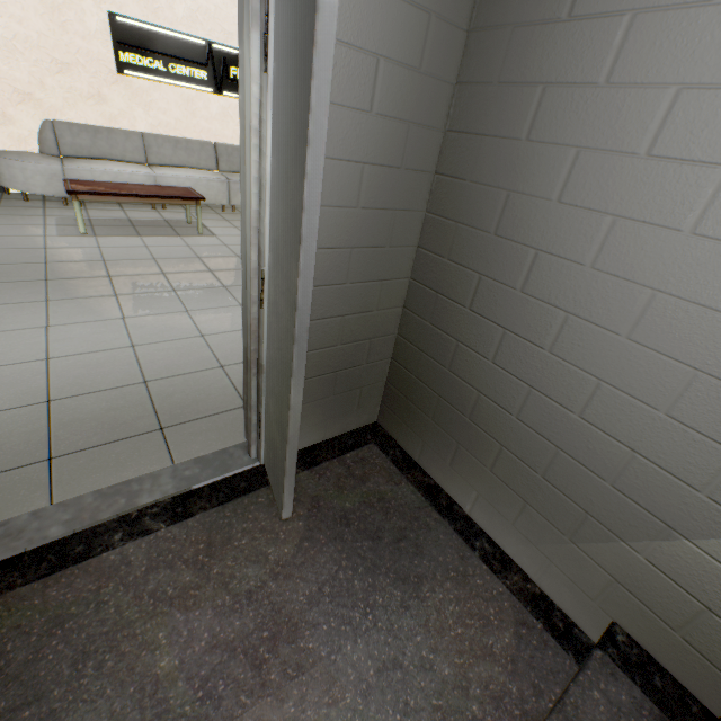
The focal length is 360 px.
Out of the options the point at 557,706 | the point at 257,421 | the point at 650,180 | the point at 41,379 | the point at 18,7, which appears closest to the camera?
the point at 650,180

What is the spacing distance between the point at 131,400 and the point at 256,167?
171 cm

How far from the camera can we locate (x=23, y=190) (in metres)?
5.37

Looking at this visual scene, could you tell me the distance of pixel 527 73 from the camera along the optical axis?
4.13 feet

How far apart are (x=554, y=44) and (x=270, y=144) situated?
0.98 metres

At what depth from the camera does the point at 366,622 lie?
141 centimetres

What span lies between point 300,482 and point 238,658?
77 centimetres

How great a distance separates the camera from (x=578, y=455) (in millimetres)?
1377

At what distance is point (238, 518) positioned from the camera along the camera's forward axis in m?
1.69

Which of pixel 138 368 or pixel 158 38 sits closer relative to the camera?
pixel 138 368

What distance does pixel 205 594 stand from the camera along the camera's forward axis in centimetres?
141

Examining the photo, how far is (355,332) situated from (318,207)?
0.93m

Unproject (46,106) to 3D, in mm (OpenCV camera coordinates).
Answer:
(-4824, -3906, 5543)

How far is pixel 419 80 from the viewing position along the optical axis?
139 centimetres

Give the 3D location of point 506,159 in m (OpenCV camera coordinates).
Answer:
(0.56, -0.77, 1.38)

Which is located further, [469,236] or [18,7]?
[18,7]

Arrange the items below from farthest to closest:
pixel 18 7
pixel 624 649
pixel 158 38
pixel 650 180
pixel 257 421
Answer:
pixel 158 38 > pixel 18 7 > pixel 257 421 > pixel 624 649 > pixel 650 180

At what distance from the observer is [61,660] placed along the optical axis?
1.18m

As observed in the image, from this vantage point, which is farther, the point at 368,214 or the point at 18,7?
the point at 18,7

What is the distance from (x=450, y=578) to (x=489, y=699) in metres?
0.41

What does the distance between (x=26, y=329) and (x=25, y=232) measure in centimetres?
265

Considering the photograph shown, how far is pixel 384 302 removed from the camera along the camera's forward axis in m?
1.90

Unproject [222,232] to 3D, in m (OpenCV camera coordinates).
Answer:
(-2.19, -2.03, 5.72)
